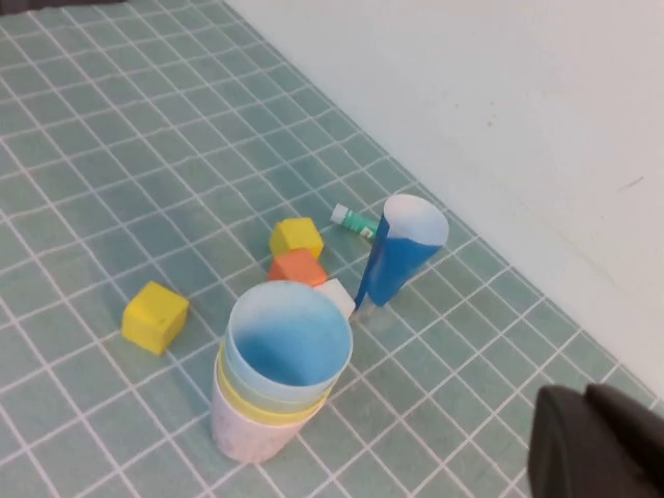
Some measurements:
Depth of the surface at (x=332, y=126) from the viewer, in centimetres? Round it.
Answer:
About 79 cm.
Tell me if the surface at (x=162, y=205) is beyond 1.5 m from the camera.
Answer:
No.
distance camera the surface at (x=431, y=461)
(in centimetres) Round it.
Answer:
About 53 cm.
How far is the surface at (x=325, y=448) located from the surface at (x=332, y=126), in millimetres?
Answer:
About 432 mm.
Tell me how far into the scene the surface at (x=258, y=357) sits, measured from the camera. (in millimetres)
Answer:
About 460 mm.
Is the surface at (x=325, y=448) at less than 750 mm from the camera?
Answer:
Yes.
